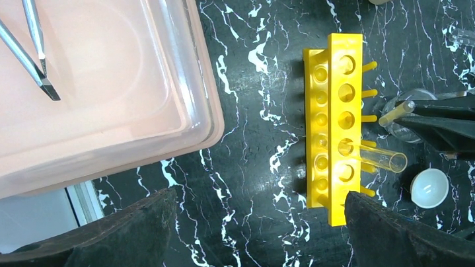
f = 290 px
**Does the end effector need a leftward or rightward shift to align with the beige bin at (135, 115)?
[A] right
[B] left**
B

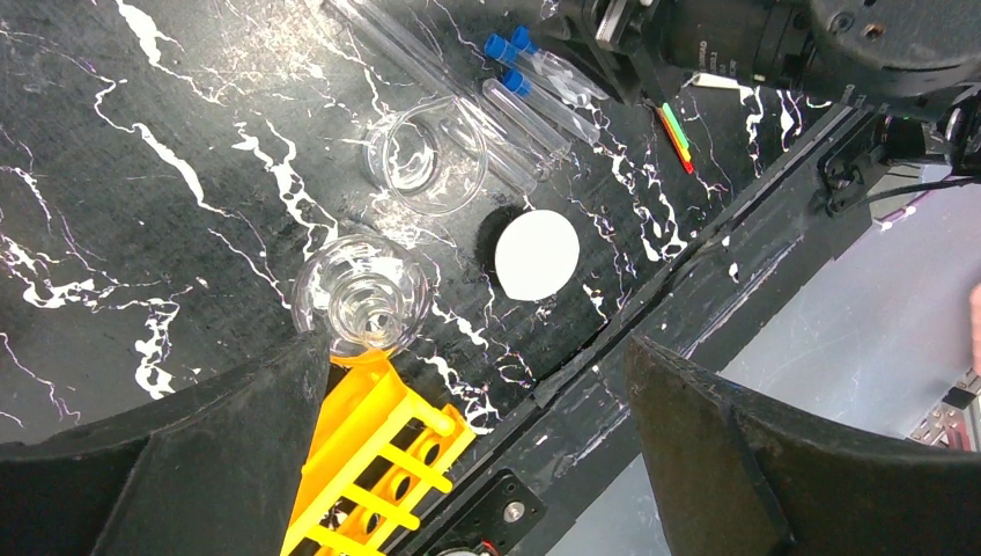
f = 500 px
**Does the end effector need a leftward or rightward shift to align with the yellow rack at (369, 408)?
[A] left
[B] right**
A

